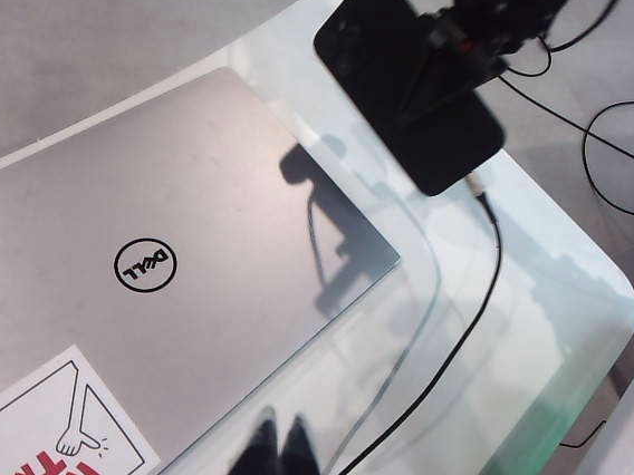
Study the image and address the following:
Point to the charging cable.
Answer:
[478, 316]

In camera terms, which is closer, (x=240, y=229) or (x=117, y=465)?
(x=117, y=465)

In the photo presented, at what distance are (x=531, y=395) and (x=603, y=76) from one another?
1657 millimetres

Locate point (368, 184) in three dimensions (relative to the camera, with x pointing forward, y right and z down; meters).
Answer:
(0.457, 0.047, -0.048)

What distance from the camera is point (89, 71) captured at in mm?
1208

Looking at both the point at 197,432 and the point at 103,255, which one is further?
the point at 103,255

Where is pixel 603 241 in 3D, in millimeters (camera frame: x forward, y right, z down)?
(1391, 794, 11)

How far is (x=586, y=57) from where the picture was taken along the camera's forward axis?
172.1cm

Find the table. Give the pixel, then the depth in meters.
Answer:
(556, 335), 0.442 meters

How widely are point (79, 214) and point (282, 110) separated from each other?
199mm

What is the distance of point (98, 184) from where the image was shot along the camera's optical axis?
1.209 feet

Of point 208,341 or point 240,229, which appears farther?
point 240,229

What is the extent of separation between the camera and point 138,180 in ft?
1.242

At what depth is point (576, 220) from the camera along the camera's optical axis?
1400 millimetres

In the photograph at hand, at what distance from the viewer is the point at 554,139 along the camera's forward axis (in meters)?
1.512

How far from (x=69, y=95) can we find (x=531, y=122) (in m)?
1.259

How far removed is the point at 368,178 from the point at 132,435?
0.277 m

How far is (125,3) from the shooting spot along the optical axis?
131.3cm

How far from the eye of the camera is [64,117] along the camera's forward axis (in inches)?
45.04

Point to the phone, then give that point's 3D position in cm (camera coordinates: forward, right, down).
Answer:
(377, 56), at (39.6, 4.8, -14.2)
